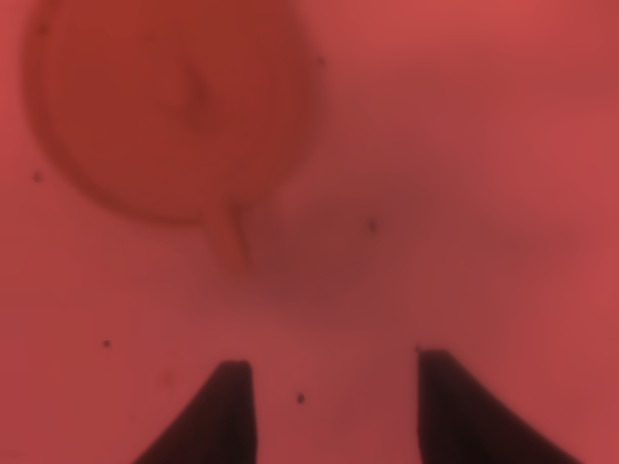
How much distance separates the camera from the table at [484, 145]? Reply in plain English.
23.4 centimeters from the camera.
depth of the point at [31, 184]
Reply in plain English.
20.1 centimeters.
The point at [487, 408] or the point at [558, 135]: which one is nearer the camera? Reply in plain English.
That would be the point at [487, 408].
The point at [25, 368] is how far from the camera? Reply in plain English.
About 21.4 centimeters from the camera.
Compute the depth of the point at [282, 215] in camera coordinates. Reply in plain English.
Around 22.1 centimeters.
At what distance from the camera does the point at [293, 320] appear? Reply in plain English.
Roughly 23.4 centimeters.
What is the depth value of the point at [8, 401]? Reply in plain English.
I'd estimate 21.3 centimeters.
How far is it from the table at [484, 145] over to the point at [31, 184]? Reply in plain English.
Best guess: 20.2 centimeters.
